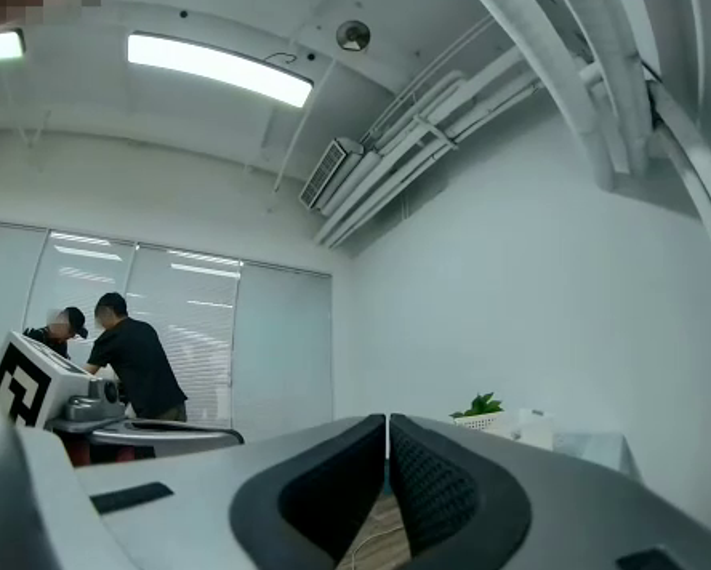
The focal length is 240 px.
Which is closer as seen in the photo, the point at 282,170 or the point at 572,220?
the point at 572,220

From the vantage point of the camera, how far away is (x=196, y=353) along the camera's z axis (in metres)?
2.130

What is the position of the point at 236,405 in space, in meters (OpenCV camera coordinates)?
(-1.197, 1.167, 2.141)

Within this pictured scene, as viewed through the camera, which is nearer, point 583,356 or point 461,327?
point 583,356

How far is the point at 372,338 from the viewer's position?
258.7 cm

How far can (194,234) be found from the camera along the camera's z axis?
2.399m

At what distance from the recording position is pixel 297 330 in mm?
2671

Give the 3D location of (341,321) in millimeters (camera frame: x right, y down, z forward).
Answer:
(-169, 439, 2933)

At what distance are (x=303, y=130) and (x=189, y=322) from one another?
7.394ft

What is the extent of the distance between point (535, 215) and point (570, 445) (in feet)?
4.273

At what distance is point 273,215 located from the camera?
114.53 inches

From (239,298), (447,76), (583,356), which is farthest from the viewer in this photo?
(239,298)

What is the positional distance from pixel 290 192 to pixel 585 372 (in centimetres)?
344.3

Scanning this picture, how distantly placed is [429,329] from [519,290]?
799mm

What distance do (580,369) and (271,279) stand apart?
2.809 meters

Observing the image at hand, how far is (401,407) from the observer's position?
2.016 meters

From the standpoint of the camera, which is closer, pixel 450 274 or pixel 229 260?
pixel 450 274

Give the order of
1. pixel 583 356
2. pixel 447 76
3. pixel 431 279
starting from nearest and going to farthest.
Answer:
pixel 583 356 < pixel 447 76 < pixel 431 279

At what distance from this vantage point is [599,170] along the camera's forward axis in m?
0.749

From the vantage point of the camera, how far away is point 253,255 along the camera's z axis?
2.670 meters

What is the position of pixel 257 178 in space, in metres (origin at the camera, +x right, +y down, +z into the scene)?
(-1.281, -1.360, 2.923)

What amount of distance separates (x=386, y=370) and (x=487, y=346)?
113.0 centimetres

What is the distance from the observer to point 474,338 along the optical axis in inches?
58.67
